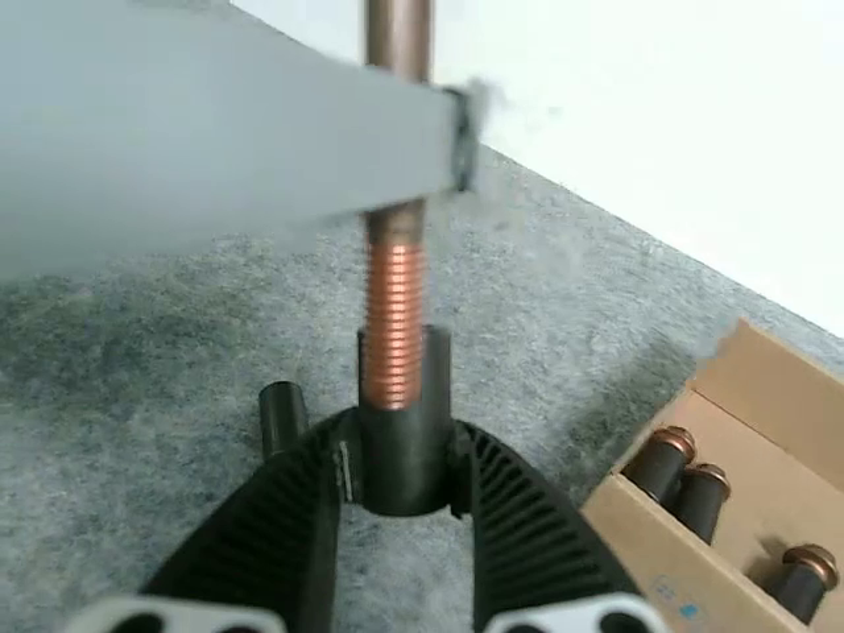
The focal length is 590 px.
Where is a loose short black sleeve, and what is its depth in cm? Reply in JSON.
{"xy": [280, 416], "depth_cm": 22.7}
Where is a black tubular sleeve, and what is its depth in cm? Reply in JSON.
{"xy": [397, 450], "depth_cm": 10.6}
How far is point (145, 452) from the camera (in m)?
0.217
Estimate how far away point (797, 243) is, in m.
0.402
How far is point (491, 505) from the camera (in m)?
0.098
